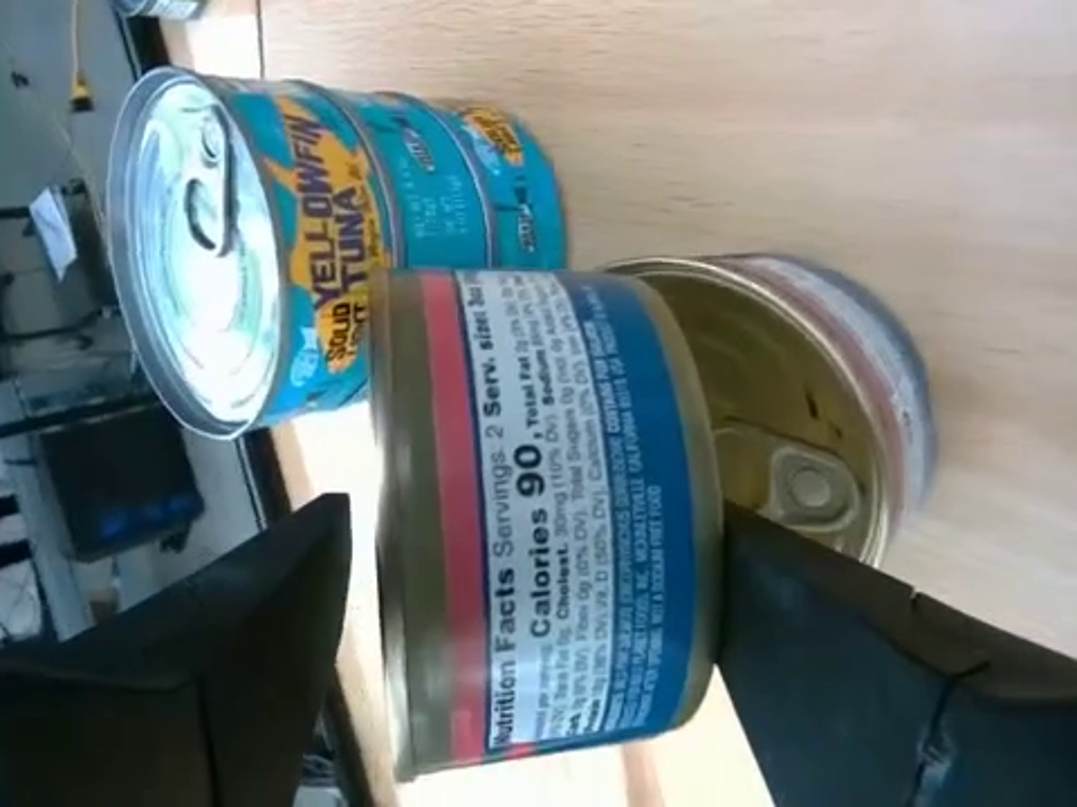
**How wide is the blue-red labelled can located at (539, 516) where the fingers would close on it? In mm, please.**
44

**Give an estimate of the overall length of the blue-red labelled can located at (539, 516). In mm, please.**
67

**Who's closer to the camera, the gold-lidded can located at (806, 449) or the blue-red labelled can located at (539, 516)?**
blue-red labelled can

